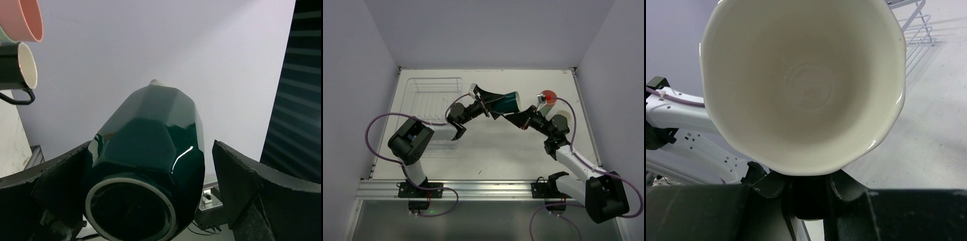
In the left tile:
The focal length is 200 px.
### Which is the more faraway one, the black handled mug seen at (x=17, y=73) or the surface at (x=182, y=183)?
The black handled mug seen at (x=17, y=73).

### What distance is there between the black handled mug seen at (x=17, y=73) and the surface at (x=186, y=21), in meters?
0.499 m.

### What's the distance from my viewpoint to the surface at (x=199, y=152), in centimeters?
11.8 cm.

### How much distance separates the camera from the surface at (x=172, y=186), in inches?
3.9 in.

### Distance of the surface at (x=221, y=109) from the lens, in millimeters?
792 mm.

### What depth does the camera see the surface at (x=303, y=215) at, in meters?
0.058 m.

